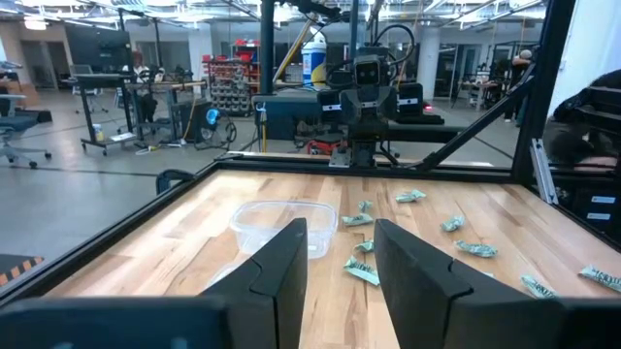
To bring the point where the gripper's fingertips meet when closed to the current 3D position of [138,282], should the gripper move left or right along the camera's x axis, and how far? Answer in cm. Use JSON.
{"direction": "left", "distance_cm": 18.2}

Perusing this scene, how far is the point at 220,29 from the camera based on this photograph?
3.734 meters

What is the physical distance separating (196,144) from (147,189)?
0.982 meters

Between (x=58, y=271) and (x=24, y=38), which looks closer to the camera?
(x=58, y=271)

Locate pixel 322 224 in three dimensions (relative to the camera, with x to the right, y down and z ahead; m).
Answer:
(0.012, 0.060, 0.400)

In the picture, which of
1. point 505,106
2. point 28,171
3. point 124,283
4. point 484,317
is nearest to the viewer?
point 484,317

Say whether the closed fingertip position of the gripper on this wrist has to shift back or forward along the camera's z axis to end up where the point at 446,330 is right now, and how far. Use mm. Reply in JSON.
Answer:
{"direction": "back", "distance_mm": 50}

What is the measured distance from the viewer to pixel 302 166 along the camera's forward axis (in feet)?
1.831

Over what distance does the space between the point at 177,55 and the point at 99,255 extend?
13.367ft

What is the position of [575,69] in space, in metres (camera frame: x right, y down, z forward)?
(2.337, -0.963, 2.767)

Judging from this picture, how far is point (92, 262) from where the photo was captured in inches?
13.06

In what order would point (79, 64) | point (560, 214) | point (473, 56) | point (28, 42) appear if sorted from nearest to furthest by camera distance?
point (560, 214)
point (79, 64)
point (473, 56)
point (28, 42)

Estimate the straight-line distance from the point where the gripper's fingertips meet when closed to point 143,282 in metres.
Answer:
0.277

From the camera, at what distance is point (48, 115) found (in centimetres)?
347.0

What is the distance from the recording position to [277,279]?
6.4 centimetres

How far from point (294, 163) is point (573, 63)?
11.121 ft

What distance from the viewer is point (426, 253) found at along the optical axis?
78 mm

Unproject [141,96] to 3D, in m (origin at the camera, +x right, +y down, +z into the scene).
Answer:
(-1.845, -0.867, 3.341)

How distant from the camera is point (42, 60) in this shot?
383.0 centimetres

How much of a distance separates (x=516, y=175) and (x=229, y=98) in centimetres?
343.2

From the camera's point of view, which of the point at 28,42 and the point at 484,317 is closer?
the point at 484,317

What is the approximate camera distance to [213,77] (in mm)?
3538

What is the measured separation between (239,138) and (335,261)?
3.124 m

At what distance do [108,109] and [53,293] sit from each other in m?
4.145

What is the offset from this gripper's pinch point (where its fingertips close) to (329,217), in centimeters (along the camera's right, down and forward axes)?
(1.1, 3.4, 30.4)

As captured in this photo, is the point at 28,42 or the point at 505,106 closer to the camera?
the point at 505,106

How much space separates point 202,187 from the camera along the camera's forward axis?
0.493 meters
